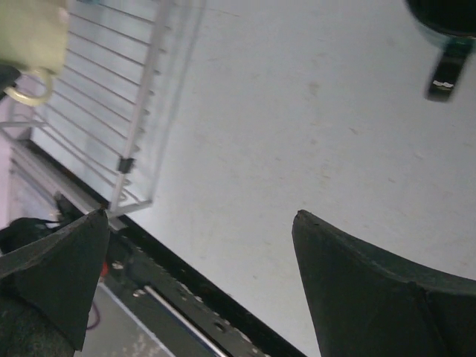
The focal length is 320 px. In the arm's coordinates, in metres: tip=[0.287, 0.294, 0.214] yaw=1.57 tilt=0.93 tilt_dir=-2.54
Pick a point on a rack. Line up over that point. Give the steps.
Rack: at (85, 126)
Going straight down, the gripper lands at: (327, 168)
Error right in the image ≈ -0.389 m
Error up in the image ≈ 0.036 m
Image right, in the arm's axes = (cos(yaw), sin(yaw)) = (cos(1.57), sin(1.57)) = (0.001, 1.000)
Image up, in the arm's axes = (-sin(yaw), cos(yaw)) = (-1.000, 0.001)
Move = error right · image right + error up · image up = -0.389 · (0.001, 1.000) + 0.036 · (-1.000, 0.001) = (-0.036, -0.389) m
Goal = tip + move = (0.287, 0.294) + (-0.036, -0.389) = (0.251, -0.095) m
Length of the move = √((-0.036)² + (-0.389)²) = 0.391 m
Lined up before moving (within 0.02 m)? 0.391 ≥ 0.02, so no
